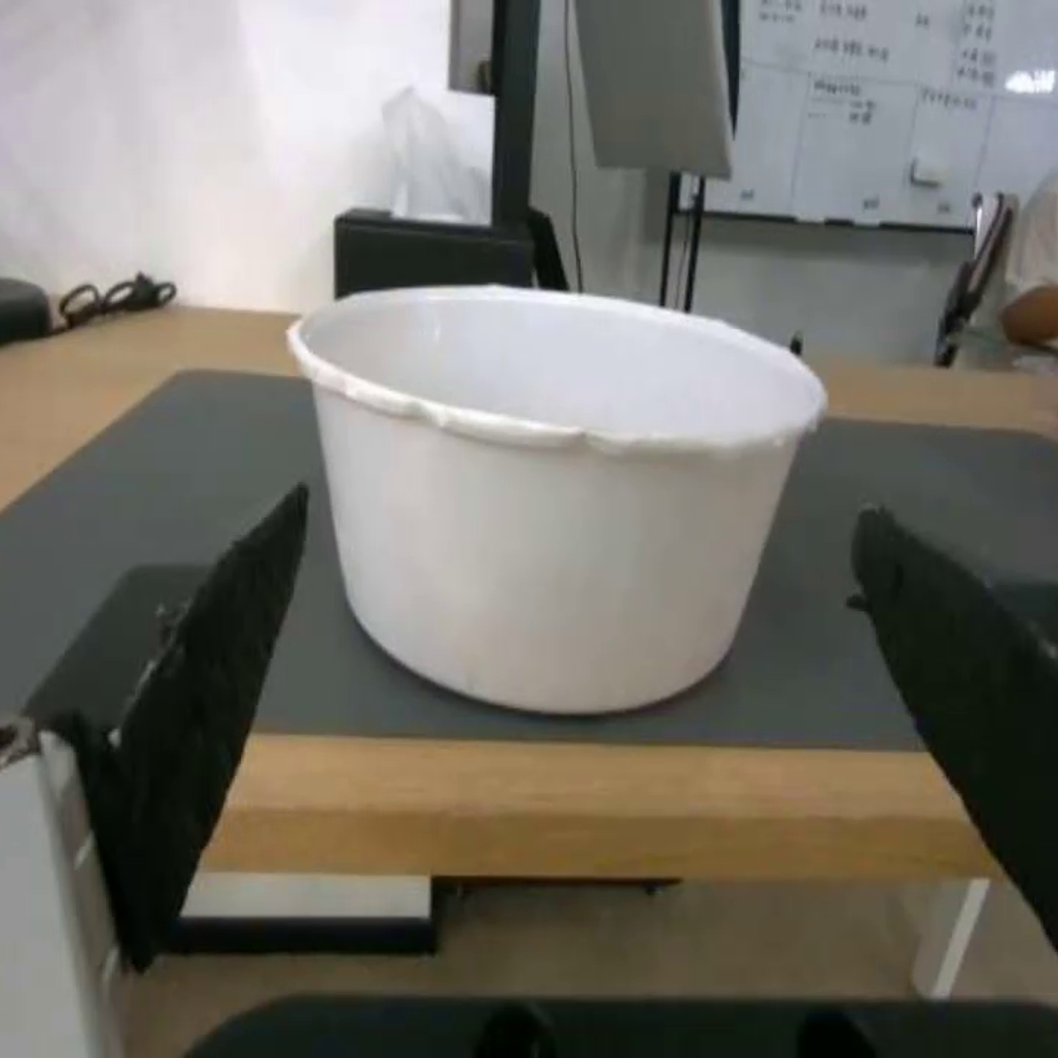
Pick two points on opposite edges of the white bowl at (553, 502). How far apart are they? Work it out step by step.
True size ≈ 17.2 cm
Endpoints: (328, 479), (769, 525)
Size in the image = √((769 - 328)² + (525 - 479)²) = 443 px
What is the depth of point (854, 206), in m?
2.852
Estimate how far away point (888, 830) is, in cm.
25.4
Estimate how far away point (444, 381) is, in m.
0.402
